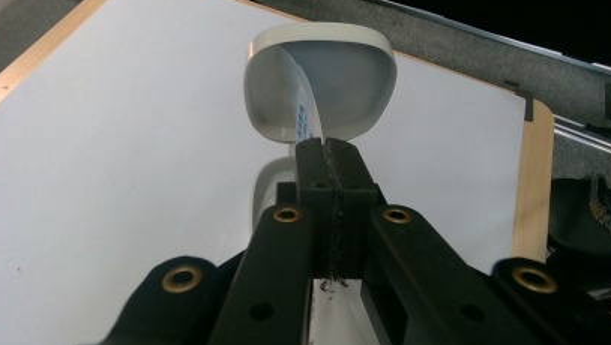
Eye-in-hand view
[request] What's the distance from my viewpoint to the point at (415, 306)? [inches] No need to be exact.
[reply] Approx. 2 in
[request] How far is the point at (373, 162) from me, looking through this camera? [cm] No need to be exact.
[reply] Approx. 32 cm
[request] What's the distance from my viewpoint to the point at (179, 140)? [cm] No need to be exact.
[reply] Approx. 31 cm
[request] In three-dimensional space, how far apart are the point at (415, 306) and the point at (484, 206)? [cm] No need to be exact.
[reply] Approx. 30 cm
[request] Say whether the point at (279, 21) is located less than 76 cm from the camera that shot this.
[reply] Yes
